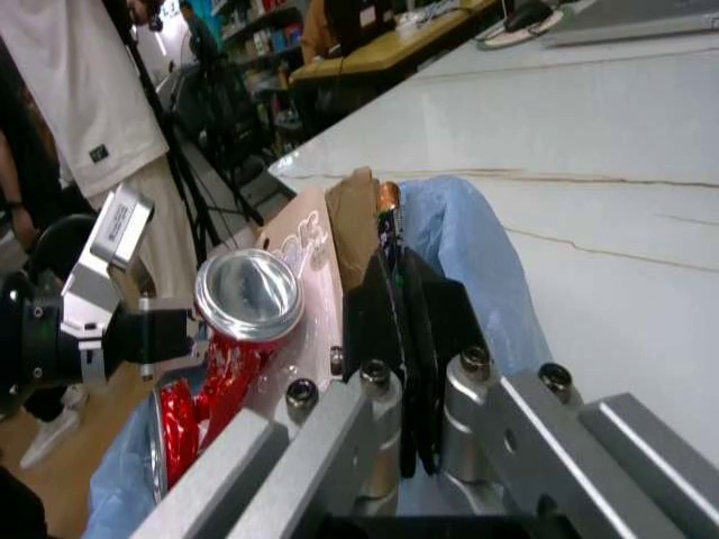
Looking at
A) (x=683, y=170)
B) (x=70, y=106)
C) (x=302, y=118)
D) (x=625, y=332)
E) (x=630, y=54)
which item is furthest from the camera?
(x=302, y=118)

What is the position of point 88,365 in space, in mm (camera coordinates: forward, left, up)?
(285, 212, -57)

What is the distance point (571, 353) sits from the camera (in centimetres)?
25.3

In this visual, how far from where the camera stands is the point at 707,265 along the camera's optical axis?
0.259 m

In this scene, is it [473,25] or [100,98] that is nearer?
[100,98]

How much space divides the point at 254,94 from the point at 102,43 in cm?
230.2

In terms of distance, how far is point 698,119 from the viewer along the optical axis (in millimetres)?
379

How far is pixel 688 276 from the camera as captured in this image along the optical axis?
0.847 feet

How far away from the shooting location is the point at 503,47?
2.756 feet

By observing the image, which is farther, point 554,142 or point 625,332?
point 554,142

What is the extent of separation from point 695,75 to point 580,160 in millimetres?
187

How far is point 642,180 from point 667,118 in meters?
0.109

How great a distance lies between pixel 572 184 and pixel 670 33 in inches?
13.98

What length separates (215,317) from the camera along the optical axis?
7.05 inches

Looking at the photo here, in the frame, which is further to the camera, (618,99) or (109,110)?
(109,110)

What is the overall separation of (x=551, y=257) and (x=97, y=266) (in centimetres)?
38.7

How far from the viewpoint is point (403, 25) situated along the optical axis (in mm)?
1637

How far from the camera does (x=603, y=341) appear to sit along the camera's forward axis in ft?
0.817

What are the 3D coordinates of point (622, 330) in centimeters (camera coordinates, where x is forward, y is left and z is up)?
(25.0, -18.8, -3.2)

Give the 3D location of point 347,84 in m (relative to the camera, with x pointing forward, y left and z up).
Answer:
(1.695, 0.033, 0.651)

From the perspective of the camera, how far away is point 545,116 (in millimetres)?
517

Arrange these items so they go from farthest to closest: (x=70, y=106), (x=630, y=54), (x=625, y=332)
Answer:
(x=70, y=106) → (x=630, y=54) → (x=625, y=332)

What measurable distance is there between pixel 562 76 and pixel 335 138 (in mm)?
446
